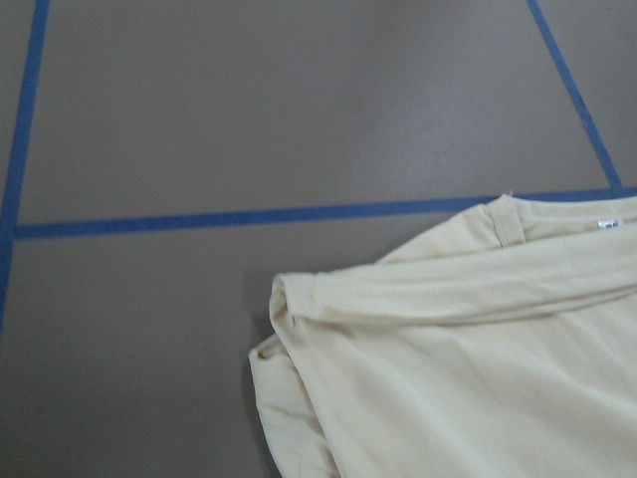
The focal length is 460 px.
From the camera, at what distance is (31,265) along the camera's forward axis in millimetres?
261

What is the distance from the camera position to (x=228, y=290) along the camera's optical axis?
26.8 centimetres

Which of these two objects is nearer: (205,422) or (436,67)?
(205,422)

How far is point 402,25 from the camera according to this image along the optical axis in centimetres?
37.0

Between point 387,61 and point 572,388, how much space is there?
0.256 metres

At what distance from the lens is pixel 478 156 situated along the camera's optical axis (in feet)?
1.072

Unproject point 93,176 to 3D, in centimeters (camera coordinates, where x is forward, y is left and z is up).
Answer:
(28.7, 14.0, 4.0)

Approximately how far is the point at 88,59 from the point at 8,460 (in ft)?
0.834

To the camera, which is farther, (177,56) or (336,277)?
(177,56)

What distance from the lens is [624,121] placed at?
1.168ft

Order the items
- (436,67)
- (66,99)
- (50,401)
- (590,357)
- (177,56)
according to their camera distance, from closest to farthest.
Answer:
1. (50,401)
2. (590,357)
3. (66,99)
4. (177,56)
5. (436,67)

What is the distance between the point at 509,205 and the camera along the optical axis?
300 millimetres

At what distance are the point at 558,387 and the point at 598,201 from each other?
138 millimetres

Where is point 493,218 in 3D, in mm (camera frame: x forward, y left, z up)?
(297, -112, 15)

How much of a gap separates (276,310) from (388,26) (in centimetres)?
24.9

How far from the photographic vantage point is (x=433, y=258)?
0.285m

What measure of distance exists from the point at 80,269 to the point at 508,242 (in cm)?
25.9

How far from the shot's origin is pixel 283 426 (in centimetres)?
23.8

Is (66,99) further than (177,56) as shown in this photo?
No

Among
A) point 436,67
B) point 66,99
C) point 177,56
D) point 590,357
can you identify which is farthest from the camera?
point 436,67

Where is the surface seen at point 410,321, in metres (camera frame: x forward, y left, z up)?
(0.264, -0.052, -0.045)

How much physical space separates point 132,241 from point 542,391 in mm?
249

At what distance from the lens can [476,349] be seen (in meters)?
0.264
